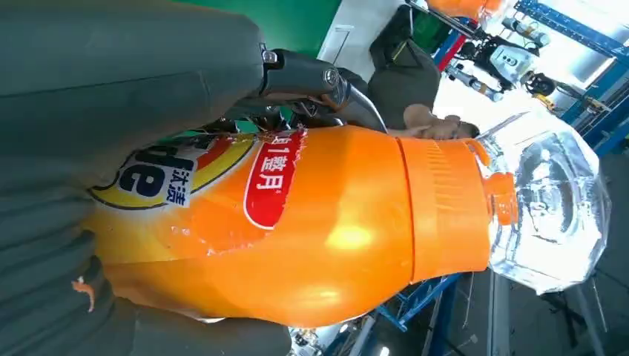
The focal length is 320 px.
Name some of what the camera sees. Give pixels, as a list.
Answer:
- labelled bottle (334,223)

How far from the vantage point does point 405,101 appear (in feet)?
4.330

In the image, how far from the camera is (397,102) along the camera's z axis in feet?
4.352

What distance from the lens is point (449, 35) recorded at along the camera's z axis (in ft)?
7.165
